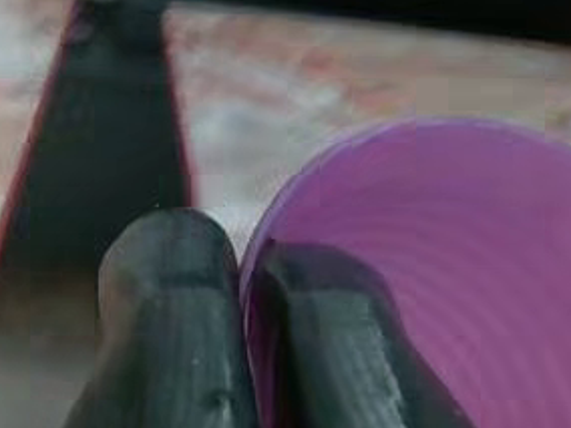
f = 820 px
Question: Need to know if the spot at (511, 161) is further from the camera than the spot at (332, 312). (Y/N)
Answer: Y

Question: Quick one: depth of the spot at (537, 286)?
Answer: 13.0 centimeters, roughly.

Question: Which is further off, the spot at (310, 268) or the spot at (300, 137)?
Answer: Looks like the spot at (300, 137).

Question: How far apart are the spot at (310, 268) and the spot at (332, 312) in real space, point to point?
Answer: I'd say 1.0 centimeters.

